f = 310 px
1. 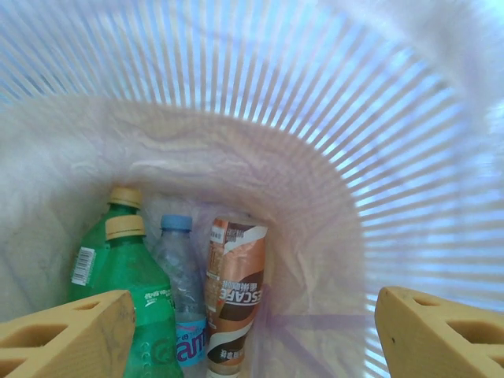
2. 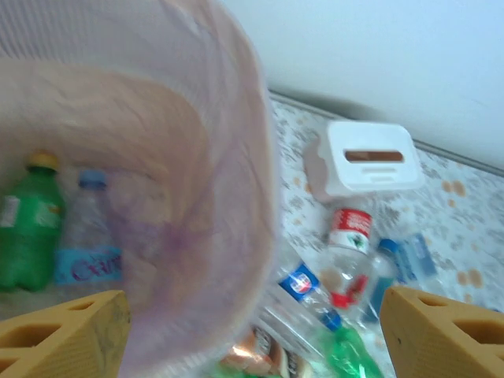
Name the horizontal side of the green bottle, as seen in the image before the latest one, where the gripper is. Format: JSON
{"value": "right"}

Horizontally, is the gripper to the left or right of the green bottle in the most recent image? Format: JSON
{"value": "right"}

